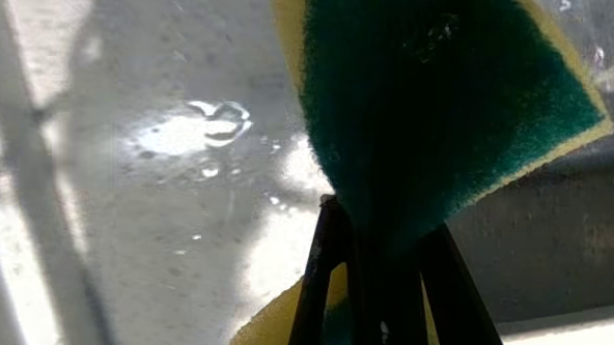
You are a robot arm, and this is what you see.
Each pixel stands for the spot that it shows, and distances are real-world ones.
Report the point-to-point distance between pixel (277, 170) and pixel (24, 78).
Approx. 0.12 m.

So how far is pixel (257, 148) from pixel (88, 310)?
Approx. 0.11 m.

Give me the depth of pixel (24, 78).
Approx. 0.30 m.

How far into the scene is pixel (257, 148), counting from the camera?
Approx. 0.31 m.

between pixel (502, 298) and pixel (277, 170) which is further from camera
Pixel (502, 298).

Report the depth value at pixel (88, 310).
Approx. 0.32 m.

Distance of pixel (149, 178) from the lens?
Approx. 0.31 m.

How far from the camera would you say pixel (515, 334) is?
Approx. 0.34 m.

